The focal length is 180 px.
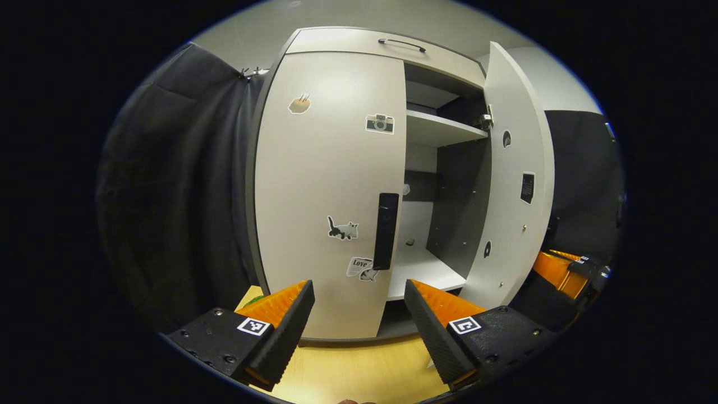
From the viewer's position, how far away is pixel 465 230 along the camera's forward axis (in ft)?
1.389

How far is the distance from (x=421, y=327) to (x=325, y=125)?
300 mm

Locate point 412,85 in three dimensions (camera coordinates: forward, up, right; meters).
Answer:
(0.368, 0.365, 0.144)

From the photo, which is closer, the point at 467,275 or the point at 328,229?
the point at 328,229

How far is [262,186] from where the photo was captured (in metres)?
0.255

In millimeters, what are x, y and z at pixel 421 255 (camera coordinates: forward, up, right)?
(574, -198, 216)

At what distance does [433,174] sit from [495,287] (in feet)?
1.453

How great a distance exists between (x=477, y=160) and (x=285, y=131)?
43.3 cm

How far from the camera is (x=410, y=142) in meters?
0.510

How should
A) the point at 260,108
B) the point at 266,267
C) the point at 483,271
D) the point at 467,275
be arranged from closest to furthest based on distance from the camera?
the point at 260,108, the point at 266,267, the point at 483,271, the point at 467,275

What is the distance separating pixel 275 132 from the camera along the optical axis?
240mm

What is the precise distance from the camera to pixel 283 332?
0.064 meters

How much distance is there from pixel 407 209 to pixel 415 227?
85 millimetres

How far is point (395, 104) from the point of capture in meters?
0.263

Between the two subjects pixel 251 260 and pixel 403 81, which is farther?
pixel 251 260

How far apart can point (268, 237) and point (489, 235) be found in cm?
45.8

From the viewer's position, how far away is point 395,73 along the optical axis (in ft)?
0.817

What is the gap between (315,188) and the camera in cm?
27.2

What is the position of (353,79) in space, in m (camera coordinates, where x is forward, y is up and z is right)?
(0.242, 0.248, -0.011)

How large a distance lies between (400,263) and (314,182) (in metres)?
0.411

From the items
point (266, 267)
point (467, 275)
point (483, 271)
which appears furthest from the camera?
point (467, 275)

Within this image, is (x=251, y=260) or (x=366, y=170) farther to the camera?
(x=251, y=260)

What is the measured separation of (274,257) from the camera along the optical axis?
283mm
